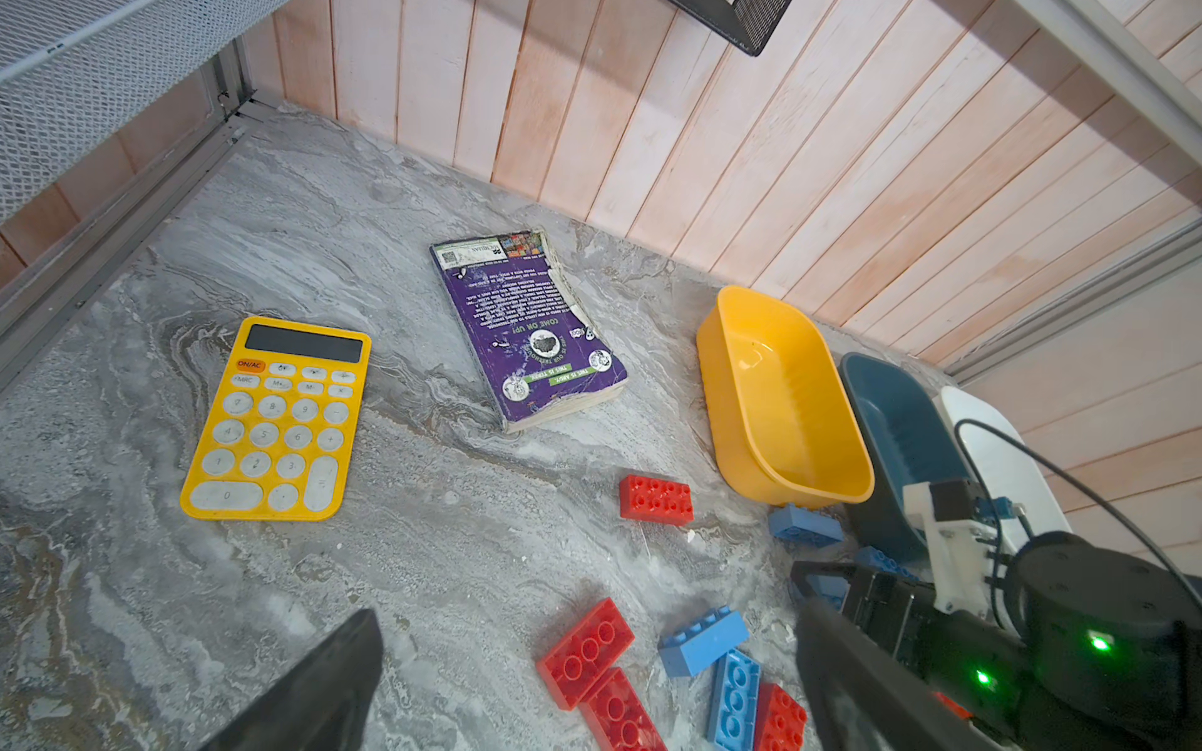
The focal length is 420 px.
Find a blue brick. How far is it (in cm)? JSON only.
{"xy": [690, 650], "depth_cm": 30.7}
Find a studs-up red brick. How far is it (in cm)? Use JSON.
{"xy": [653, 499], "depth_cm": 36.8}
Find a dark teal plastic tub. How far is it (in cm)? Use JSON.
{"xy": [911, 449], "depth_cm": 56.8}
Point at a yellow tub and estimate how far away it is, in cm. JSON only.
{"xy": [791, 452], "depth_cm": 49.7}
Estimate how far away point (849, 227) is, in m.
0.61
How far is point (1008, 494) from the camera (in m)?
0.60
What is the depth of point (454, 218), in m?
0.48
